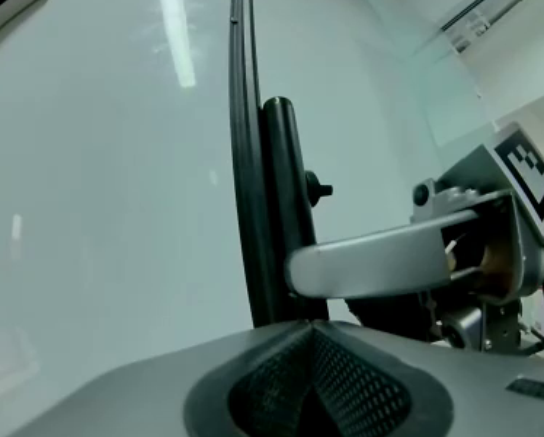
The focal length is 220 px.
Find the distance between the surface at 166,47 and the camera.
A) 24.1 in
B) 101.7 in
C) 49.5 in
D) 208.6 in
A
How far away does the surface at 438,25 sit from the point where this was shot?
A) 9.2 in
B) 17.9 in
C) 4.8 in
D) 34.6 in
D
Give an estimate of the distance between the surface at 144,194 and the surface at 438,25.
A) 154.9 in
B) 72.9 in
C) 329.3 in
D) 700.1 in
B
